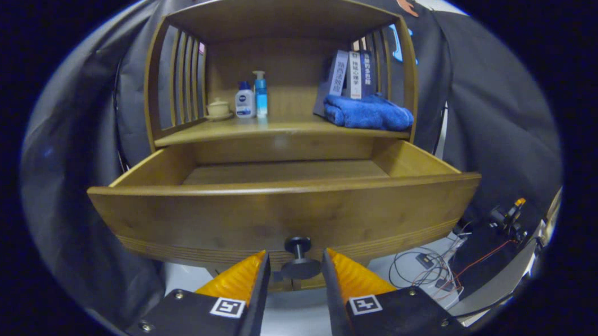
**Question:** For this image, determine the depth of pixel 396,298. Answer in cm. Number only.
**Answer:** 5.7

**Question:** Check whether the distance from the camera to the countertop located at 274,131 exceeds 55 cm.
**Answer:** no

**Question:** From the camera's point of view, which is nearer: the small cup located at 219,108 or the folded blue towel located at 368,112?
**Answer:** folded blue towel

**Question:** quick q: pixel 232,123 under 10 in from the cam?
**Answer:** no

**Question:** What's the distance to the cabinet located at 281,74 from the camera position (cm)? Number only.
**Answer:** 58.5

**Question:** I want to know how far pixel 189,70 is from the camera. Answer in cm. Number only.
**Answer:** 40.0

